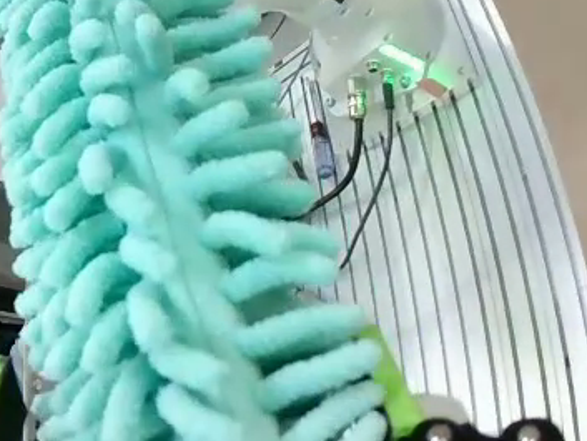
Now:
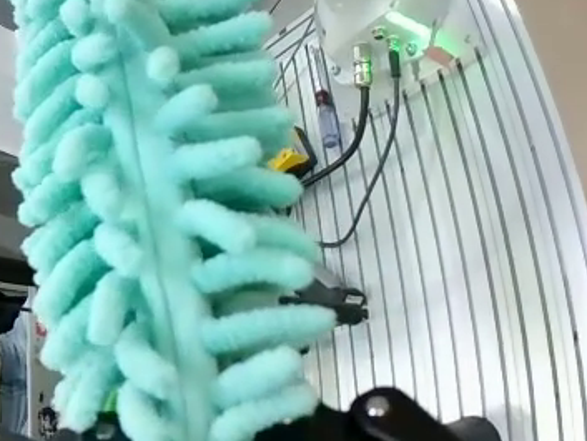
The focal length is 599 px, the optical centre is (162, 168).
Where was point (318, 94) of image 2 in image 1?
[313, 125]
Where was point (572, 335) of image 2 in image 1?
[564, 358]
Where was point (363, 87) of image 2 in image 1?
[357, 119]
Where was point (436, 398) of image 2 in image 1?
hidden
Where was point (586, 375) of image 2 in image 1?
[578, 401]
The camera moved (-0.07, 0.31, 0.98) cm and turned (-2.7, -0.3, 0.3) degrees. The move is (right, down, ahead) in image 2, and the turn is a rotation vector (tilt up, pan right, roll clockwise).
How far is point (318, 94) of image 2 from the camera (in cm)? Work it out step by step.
Same point in image 1: (313, 125)
Lens distortion: small
With the camera's turn undone = (313, 125) rotated by (2.7, 0.3, -0.3) degrees = (317, 96)
Parallax in y = 96 − 94 = 2 px, too small to triangulate
Estimated depth ≈ 86.6 cm
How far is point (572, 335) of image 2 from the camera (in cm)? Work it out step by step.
Same point in image 1: (564, 358)
Lens distortion: too large to triangulate
Estimated depth ≈ 49.2 cm
